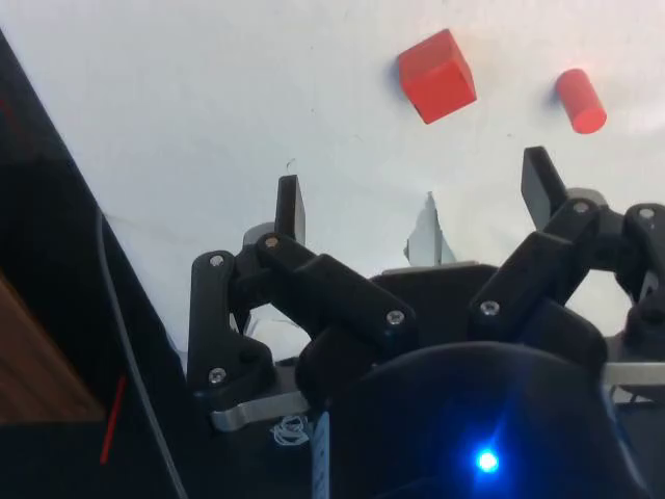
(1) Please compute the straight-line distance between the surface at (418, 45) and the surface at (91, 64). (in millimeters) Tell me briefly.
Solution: A string stretched from the surface at (418, 45) to the surface at (91, 64) would measure 294 mm.
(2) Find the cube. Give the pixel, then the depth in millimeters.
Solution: (437, 75), 525 mm
